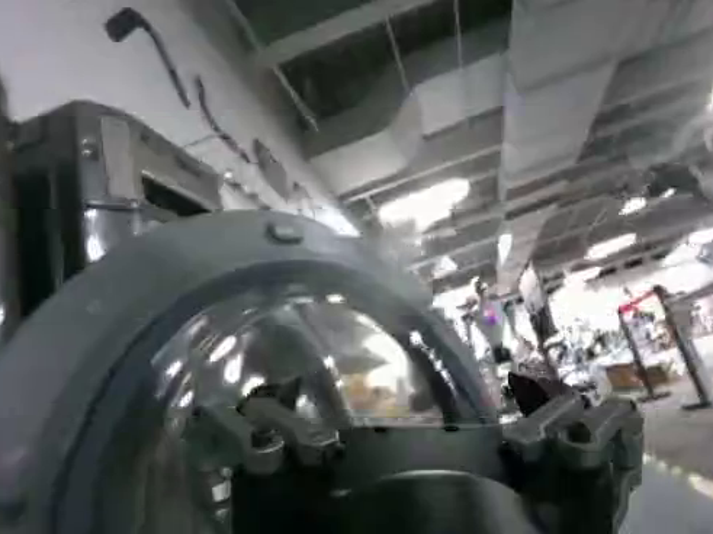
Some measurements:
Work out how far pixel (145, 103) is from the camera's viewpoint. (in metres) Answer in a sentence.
The distance from the camera to pixel (145, 103) is 2.358 m.

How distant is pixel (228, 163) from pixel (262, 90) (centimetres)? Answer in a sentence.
The straight-line distance between pixel (262, 90) and pixel (228, 163) is 155.3 cm.

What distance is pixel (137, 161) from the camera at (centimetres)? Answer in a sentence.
From the viewpoint of this photo, pixel (137, 161) is 57.8 cm away.

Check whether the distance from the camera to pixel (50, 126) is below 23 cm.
no

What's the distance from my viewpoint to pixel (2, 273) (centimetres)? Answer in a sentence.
Measured from the camera, pixel (2, 273) is 37.5 cm away.

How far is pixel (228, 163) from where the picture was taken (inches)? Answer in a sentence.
Seen from the camera, pixel (228, 163) lies at a depth of 123.9 in.

